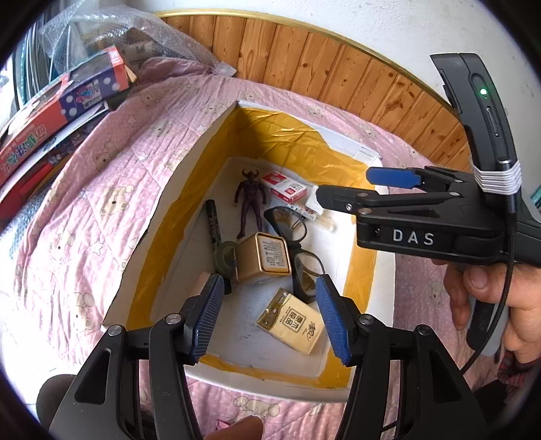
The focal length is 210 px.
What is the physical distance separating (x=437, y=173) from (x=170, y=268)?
0.967ft

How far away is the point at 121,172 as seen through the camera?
0.293 metres

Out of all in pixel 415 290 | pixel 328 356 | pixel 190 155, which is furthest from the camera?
pixel 415 290

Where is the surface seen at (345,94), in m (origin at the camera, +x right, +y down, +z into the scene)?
(0.234, -0.391, 0.512)

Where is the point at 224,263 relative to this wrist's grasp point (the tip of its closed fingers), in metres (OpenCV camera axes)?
(-0.052, 0.012, 0.112)

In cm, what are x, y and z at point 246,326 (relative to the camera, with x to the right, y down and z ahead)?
(-2.6, 12.4, 23.2)

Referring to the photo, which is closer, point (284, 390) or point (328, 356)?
point (284, 390)

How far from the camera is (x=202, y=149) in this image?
0.720ft

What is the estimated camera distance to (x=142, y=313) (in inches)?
6.72

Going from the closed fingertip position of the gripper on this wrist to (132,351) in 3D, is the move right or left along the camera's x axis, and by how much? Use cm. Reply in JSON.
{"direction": "left", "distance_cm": 5.5}

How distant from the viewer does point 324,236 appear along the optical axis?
1.042 feet

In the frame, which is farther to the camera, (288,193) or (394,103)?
(394,103)

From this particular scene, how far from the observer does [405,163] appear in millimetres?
505

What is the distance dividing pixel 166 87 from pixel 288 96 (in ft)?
1.114

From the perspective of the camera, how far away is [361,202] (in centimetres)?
11.2

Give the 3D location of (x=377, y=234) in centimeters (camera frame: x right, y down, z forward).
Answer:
(5.4, 0.5, 9.2)

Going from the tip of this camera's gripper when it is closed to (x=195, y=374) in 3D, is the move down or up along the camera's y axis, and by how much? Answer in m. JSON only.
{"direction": "down", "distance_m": 0.061}

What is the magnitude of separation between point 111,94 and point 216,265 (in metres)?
0.417

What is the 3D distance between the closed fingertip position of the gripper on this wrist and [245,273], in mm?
97

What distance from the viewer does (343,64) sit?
0.431 m

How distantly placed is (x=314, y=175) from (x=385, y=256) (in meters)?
0.190

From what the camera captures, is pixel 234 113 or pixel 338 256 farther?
pixel 338 256

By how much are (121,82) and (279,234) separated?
0.443m

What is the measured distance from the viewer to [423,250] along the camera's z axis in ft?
0.249

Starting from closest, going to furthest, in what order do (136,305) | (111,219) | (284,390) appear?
(284,390)
(136,305)
(111,219)

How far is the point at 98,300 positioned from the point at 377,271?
34.6 centimetres

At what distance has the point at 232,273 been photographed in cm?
24.8
